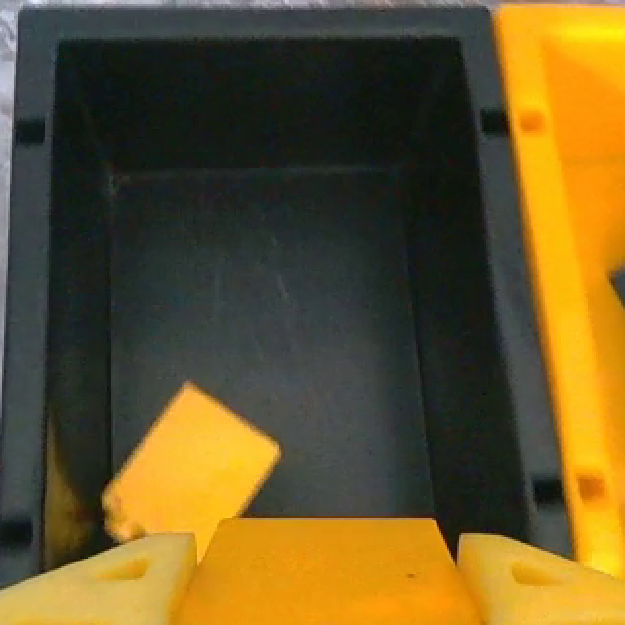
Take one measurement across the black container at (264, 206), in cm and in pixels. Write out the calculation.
True span ≈ 11.7 cm
Edges: (8, 297), (524, 267)
Span in the image = √((524 − 8)² + (297 − 267)²) = 517 px
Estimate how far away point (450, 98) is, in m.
0.206
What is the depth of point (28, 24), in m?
0.185
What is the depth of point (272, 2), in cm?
28.4
